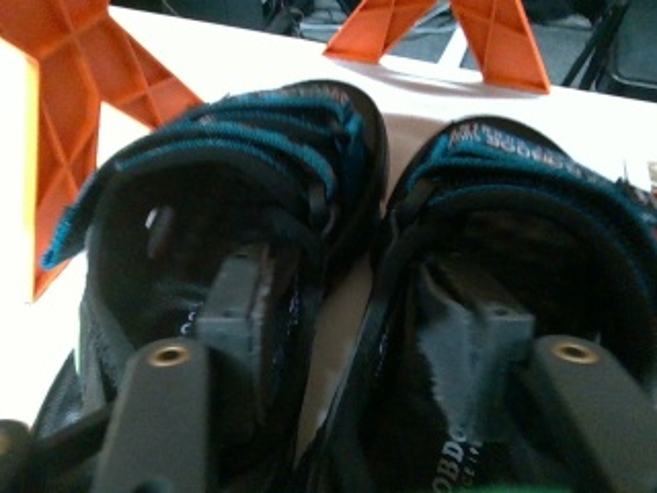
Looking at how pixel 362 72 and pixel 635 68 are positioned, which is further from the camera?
pixel 635 68

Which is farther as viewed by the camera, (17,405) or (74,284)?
(74,284)

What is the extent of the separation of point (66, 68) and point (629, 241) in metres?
0.18

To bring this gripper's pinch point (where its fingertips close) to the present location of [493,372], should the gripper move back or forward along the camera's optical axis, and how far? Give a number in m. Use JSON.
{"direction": "back", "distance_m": 0.041}

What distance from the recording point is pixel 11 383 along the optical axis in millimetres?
153

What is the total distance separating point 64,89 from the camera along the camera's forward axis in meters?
0.16

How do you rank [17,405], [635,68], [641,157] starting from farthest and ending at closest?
[635,68], [641,157], [17,405]

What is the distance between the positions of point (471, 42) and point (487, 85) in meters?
0.04

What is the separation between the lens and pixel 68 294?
6.90 inches

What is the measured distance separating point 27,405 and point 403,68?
286 millimetres

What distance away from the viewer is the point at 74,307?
0.17 meters

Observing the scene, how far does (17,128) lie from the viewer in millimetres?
261

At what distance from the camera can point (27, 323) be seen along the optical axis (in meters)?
0.17

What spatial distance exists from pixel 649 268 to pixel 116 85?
19.4 cm

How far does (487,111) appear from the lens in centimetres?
27.8

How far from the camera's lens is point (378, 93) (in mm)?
288

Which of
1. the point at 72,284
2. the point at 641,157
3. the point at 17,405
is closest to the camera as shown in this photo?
the point at 17,405

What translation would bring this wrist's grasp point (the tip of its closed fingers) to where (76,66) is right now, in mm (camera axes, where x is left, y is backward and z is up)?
(99, -51, 74)

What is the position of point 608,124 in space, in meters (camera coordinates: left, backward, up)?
(-0.171, -0.278, 0.075)

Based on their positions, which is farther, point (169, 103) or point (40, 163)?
point (169, 103)

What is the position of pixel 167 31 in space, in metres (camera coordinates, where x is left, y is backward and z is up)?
(0.126, -0.341, 0.168)

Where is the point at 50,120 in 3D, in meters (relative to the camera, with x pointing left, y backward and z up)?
(0.102, -0.158, 0.046)

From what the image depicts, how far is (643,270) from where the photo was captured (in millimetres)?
95

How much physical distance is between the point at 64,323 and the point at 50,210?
0.145ft

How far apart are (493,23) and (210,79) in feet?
0.59

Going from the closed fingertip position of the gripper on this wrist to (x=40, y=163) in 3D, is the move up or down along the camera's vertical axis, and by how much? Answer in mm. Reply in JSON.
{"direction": "up", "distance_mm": 37}

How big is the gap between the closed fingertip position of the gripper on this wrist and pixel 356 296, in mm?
70
